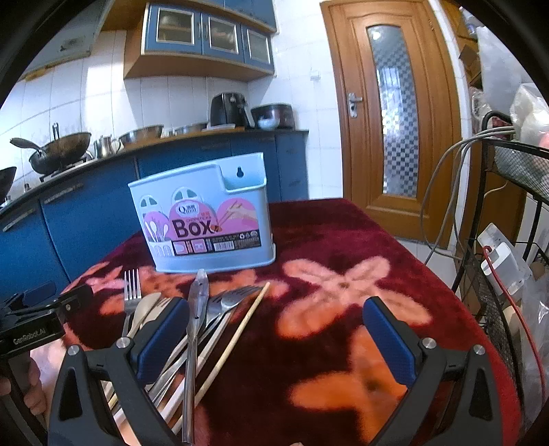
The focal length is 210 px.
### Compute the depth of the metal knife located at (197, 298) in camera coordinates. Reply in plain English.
The picture puts the metal knife located at (197, 298) at a depth of 20.7 cm.

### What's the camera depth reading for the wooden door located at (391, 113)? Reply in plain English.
The distance between the lens and the wooden door located at (391, 113) is 106.7 cm.

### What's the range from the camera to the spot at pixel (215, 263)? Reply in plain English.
The scene depth at the spot at pixel (215, 263) is 27.9 cm.

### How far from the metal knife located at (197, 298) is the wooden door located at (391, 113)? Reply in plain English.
The distance from the wooden door located at (391, 113) to the metal knife located at (197, 298) is 151.7 cm.

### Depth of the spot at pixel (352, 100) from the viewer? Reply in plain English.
In this image, the depth of the spot at pixel (352, 100) is roughly 116.4 cm.

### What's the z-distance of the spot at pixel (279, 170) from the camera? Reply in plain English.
The distance between the lens and the spot at pixel (279, 170) is 130.4 cm.

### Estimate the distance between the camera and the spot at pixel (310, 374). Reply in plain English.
In this image, the depth of the spot at pixel (310, 374) is roughly 12.4 cm.

